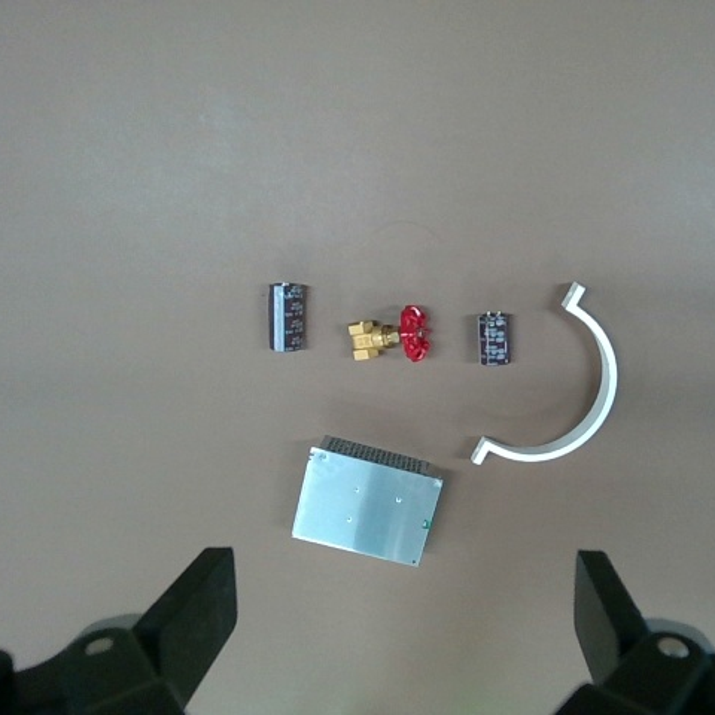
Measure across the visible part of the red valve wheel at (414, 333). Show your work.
Real size ≈ 5.0 cm
Edges: (414, 306), (414, 361)
Size in the image = 361 - 306 = 55 px
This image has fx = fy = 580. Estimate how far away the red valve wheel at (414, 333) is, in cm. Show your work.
Depth = focal length · real size / size in the image = 580 · 5.0 / 55 = 52.7 cm
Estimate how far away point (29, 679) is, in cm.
10.3
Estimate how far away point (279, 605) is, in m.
0.628
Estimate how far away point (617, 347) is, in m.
0.567
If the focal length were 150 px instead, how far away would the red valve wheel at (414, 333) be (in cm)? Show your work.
Depth = focal length · real size / size in the image = 150 · 5.0 / 55 = 13.6 cm
